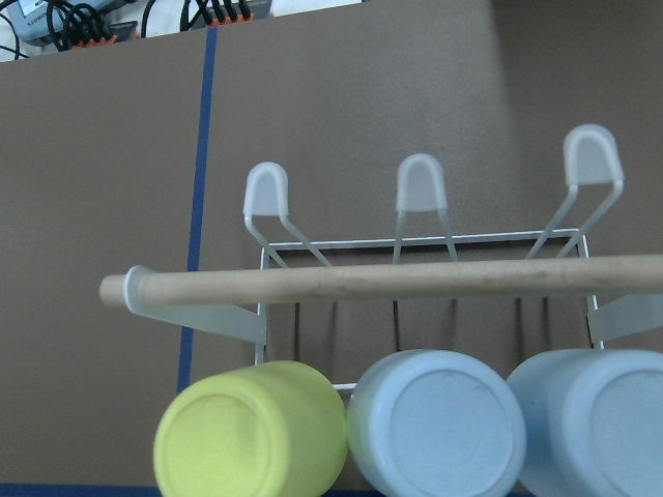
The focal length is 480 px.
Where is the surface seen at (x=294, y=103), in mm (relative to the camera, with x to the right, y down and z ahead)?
(-33, -124, 411)

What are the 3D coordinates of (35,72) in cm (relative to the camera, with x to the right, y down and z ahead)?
(-29.8, -17.5, 47.9)

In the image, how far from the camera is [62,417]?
0.370 m

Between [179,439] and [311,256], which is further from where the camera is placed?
[311,256]

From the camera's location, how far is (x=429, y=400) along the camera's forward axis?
174mm

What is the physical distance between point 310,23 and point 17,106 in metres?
0.301

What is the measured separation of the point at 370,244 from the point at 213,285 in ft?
0.602

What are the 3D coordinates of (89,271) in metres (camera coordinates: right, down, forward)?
(-0.205, 0.021, 0.403)

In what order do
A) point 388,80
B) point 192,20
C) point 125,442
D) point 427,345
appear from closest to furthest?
point 427,345, point 125,442, point 388,80, point 192,20

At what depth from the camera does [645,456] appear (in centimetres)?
15.6

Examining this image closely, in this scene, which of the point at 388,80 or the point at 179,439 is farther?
the point at 388,80

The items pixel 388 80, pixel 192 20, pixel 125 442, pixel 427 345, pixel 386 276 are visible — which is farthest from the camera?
pixel 192 20

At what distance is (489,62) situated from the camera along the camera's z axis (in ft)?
1.266

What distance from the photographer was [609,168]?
0.613ft

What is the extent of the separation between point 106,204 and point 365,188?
22.8cm

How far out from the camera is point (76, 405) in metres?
0.372

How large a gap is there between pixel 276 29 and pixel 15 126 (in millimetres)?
272

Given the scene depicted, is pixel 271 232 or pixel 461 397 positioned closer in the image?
pixel 461 397

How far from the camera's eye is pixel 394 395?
0.578 ft

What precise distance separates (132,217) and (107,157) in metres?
0.068

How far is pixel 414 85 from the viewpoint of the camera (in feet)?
1.290

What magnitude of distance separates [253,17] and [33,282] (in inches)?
14.14

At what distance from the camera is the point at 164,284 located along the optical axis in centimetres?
19.2
